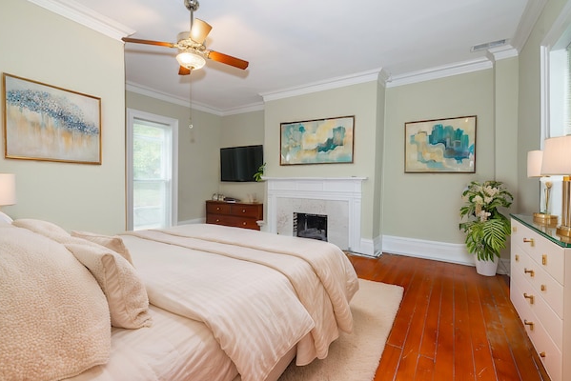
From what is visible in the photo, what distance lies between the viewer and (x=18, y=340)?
0.57m

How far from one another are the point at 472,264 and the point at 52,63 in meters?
5.10

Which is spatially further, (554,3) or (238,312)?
(554,3)

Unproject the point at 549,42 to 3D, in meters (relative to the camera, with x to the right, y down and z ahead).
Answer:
(2.22, -1.25, 2.30)

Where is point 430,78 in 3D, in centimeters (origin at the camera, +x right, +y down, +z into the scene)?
(205, -159, 382)

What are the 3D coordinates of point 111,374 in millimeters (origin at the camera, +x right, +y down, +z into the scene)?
(-455, 480, 683)

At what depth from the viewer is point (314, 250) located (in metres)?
1.71

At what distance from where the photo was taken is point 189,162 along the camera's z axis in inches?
208

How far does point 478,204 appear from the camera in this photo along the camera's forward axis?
10.3 feet

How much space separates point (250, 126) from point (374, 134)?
2.68 metres

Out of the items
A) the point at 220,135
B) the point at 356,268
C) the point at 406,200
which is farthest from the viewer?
the point at 220,135

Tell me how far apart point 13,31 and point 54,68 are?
12.9 inches

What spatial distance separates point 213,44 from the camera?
3.07m

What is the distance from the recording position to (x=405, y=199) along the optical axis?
13.3ft

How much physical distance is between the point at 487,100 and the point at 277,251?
357cm

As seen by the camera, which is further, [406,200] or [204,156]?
[204,156]

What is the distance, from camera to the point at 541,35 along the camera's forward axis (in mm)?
2430

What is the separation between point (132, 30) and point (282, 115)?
2497mm

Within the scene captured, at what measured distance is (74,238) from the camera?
41.2 inches

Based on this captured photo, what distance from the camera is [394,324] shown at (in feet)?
6.92

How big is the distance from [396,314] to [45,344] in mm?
2305

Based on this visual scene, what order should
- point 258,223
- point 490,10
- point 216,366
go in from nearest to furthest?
point 216,366, point 490,10, point 258,223

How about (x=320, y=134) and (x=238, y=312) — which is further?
(x=320, y=134)
